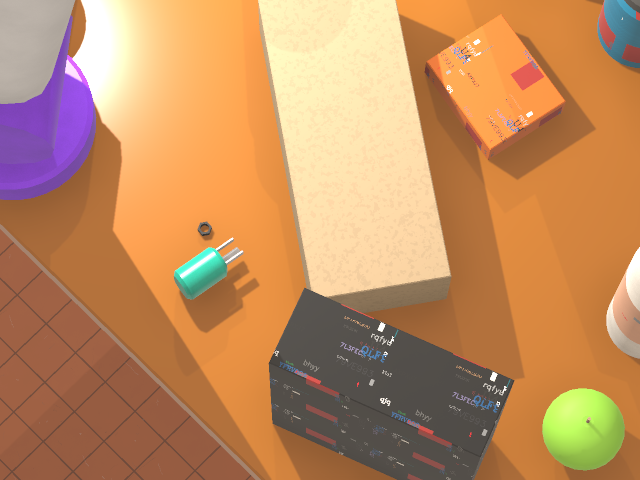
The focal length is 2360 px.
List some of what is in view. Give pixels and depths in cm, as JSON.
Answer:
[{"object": "charger", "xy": [204, 270], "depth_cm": 179.1}]

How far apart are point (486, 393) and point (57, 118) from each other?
0.392 metres

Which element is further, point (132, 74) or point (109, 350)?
point (109, 350)

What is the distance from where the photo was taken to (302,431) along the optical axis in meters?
1.768

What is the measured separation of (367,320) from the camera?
63.23 inches

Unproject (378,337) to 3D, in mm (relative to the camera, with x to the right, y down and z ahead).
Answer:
(40, 66, 1603)

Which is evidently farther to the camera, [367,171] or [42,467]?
[42,467]

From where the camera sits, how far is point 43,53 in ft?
5.291

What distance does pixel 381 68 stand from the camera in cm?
180.2

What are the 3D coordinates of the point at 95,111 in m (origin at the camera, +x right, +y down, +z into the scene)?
(-0.177, -0.102, 1.861)

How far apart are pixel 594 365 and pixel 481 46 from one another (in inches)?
10.46

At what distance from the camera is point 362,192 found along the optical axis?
69.84 inches

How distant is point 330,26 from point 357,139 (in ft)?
0.308

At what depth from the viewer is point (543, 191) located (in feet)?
6.054

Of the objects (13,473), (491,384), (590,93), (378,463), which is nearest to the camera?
(491,384)

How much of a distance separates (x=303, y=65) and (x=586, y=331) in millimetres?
299

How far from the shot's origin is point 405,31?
188.2cm

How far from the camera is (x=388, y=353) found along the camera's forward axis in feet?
5.248
